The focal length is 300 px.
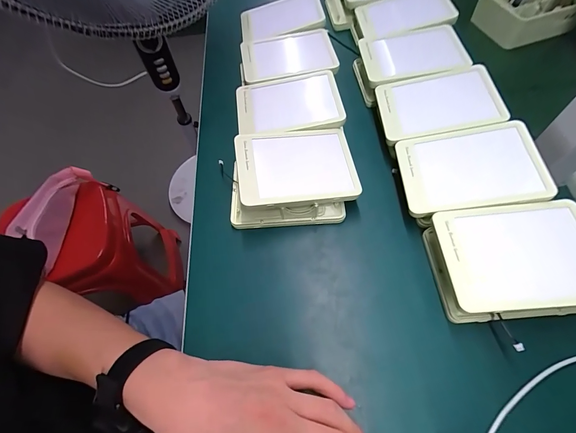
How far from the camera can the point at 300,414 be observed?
0.770 feet

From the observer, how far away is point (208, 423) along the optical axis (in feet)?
0.735

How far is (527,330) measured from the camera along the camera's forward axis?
0.920 feet

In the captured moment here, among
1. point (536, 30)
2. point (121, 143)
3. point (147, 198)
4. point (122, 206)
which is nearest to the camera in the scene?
point (536, 30)

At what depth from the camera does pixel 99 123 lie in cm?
103.0

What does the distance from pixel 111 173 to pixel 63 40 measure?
72.5cm

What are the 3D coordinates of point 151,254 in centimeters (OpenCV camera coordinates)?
(-52.6, 14.7, 114.6)

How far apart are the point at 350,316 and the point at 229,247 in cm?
16.6

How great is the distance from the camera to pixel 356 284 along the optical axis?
0.318m

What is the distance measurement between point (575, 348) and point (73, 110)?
1.332 metres

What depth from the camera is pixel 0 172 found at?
1.165 m

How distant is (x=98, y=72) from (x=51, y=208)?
337 mm

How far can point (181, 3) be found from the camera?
18.27 inches

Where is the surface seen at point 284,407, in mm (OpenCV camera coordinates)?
(-3, 151, 236)

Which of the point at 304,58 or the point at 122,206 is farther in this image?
the point at 122,206

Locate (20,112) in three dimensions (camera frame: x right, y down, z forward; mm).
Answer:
(-968, -377, 1079)

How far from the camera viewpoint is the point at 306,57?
0.571 m

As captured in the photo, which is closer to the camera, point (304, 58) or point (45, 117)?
point (304, 58)

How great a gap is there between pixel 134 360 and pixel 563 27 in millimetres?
769

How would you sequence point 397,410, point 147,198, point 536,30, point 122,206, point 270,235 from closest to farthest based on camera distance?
point 397,410 < point 270,235 < point 536,30 < point 122,206 < point 147,198

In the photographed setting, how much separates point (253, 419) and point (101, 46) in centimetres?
66.0

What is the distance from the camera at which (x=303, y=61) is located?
58.6 centimetres

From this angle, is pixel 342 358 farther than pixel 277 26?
No
